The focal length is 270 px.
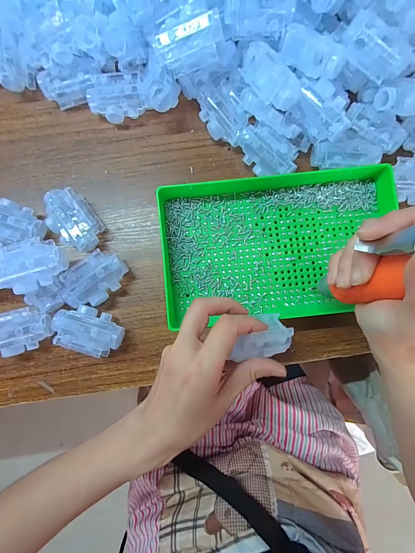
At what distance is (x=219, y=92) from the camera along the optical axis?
30.3 centimetres

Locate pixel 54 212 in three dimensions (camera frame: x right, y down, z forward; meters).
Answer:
(-0.163, -0.068, 0.290)

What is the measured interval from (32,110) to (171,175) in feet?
0.603

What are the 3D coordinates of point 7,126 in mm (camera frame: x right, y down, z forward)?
(-237, -178, 327)

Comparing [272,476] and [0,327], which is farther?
[272,476]

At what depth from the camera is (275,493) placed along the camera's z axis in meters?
0.318

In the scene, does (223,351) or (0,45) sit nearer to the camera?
(223,351)

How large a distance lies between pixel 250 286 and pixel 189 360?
124mm

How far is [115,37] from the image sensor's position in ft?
0.908

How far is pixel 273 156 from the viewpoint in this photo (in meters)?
0.291

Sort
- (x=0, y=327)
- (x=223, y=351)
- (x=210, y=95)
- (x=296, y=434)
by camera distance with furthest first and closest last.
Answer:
(x=296, y=434) > (x=210, y=95) > (x=0, y=327) > (x=223, y=351)

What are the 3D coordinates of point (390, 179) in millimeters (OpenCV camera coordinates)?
(189, -100, 278)

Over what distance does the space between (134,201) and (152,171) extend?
41 millimetres

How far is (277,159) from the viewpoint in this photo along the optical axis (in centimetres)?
29.0

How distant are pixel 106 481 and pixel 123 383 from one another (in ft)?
0.314

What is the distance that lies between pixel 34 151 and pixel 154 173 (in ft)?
0.471

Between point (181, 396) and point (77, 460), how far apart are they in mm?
123

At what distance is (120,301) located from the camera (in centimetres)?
30.6

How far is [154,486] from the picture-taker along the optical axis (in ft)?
1.122

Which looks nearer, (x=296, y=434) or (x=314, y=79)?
(x=314, y=79)

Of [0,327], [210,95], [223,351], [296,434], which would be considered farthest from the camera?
[296,434]

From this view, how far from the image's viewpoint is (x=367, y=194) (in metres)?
0.300

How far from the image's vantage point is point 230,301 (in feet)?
0.733
